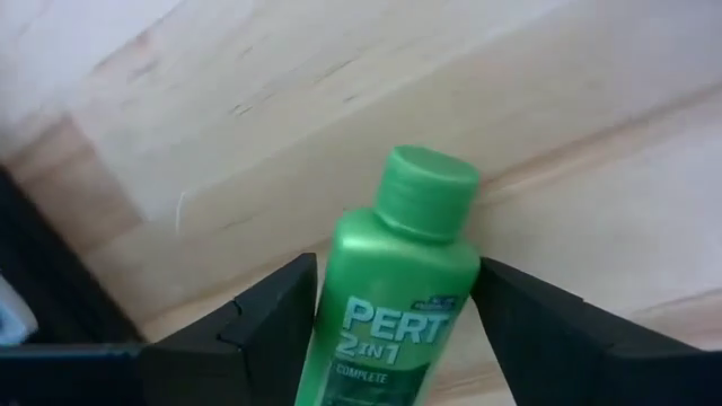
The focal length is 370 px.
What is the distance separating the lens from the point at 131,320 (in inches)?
5.10

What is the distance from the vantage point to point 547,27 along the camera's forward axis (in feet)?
0.267

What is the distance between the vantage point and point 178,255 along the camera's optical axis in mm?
117

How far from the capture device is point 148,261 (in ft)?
0.390

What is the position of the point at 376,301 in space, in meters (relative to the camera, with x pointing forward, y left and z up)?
(0.082, -0.003, -0.021)

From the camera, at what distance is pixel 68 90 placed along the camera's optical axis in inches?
3.98

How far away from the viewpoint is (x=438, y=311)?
8.5 centimetres

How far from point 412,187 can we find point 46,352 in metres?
0.064

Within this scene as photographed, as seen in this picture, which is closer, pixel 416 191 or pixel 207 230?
pixel 416 191

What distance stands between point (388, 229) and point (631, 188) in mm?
63

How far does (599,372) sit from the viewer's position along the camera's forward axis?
59 mm

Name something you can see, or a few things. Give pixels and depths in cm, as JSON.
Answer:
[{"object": "glossy green PERT bottle", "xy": [395, 293], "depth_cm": 8.1}]

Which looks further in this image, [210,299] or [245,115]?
[210,299]

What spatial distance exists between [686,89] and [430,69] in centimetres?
5.8

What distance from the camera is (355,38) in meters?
0.087

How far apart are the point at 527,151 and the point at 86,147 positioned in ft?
0.407

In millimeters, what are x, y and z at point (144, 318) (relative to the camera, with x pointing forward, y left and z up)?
(128, 78, -40)
